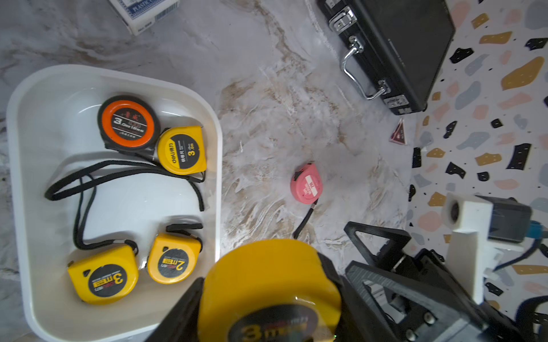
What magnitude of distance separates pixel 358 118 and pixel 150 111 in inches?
14.74

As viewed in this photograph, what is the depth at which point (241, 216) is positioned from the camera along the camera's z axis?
0.312m

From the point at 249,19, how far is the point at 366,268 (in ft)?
1.093

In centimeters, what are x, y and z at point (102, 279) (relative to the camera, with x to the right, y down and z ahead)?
(-18.8, 10.6, 21.4)

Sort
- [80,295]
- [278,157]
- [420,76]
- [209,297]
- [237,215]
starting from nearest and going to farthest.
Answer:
[209,297] < [80,295] < [237,215] < [278,157] < [420,76]

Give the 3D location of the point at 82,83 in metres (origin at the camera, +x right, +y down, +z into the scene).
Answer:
(-0.172, -0.081, 0.176)

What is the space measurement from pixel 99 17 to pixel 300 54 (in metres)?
0.266

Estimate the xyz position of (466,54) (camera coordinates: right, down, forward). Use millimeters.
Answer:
(468, -278, 461)

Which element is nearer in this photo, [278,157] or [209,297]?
[209,297]

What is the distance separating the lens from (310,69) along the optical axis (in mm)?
336

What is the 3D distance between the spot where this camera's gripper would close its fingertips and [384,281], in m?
0.122

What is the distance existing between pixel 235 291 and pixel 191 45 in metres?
0.287

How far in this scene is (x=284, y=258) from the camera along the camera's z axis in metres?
0.073

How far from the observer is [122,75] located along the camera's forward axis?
17.4 centimetres

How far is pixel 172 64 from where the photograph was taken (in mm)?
244

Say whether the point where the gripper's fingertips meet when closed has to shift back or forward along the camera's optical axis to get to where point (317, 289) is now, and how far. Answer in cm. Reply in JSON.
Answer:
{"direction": "back", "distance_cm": 2.6}

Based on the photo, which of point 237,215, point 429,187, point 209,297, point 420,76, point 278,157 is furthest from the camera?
point 429,187

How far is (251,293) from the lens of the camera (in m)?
0.064

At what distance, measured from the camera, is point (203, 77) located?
26.2 centimetres

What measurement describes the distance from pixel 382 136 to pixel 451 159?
220 mm

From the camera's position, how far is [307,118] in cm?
34.7

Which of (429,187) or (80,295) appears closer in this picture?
(80,295)

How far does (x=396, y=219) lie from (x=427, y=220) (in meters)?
0.124

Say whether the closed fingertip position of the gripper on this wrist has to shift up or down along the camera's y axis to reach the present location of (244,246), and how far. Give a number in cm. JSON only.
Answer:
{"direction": "up", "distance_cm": 2.5}

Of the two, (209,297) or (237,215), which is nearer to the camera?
(209,297)

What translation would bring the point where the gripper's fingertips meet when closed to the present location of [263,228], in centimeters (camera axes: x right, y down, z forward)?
(-1.3, 3.2, 23.8)

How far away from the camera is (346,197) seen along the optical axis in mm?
417
